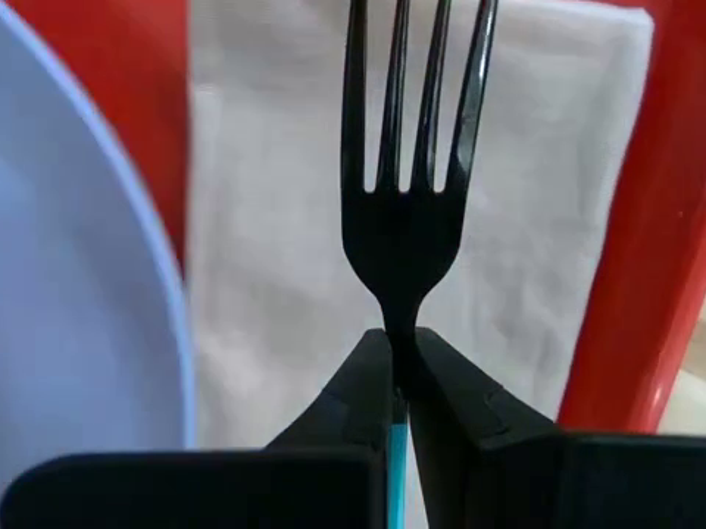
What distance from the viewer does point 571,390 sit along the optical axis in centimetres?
15.4

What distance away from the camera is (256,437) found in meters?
0.17

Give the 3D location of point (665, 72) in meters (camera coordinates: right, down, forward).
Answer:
(0.087, -0.053, 0.132)

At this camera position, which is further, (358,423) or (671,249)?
(671,249)

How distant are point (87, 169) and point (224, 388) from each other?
8.2cm

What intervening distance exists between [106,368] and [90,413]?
0.73 inches

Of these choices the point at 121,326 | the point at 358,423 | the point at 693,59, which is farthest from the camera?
the point at 121,326

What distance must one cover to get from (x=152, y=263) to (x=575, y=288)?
12.8 cm

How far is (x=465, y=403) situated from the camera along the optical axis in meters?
0.07

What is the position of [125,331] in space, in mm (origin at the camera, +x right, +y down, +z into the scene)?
(-74, 22, 155)

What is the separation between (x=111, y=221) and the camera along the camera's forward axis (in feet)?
0.47

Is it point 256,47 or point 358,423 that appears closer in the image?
point 358,423

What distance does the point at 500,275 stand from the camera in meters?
0.15

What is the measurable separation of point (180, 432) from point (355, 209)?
94 mm

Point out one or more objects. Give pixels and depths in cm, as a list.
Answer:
- black fork (403,235): 9.9 cm

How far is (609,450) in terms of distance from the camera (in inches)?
1.37

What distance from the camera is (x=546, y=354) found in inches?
5.93

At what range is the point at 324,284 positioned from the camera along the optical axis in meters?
0.15
